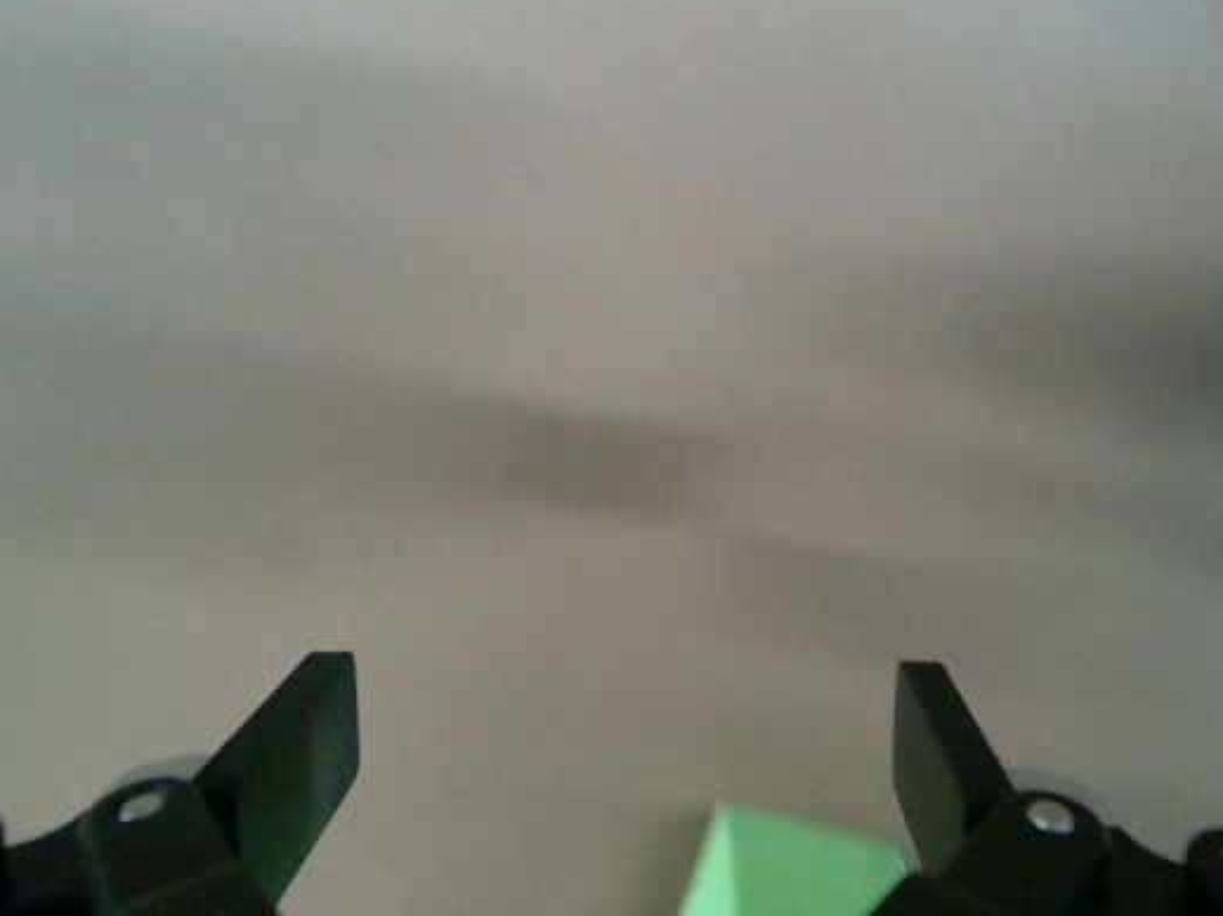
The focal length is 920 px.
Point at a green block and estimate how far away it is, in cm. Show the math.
Location: (763, 862)
Endpoints: (700, 859), (903, 859)
Apparent size = 903 - 700 = 203 px
Real size ≈ 6.4 cm
Depth = focal length × real size / apparent size = 920 × 6.4 / 203 = 29.0 cm
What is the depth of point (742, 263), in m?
0.236
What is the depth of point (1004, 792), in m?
0.113
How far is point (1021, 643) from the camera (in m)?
0.268
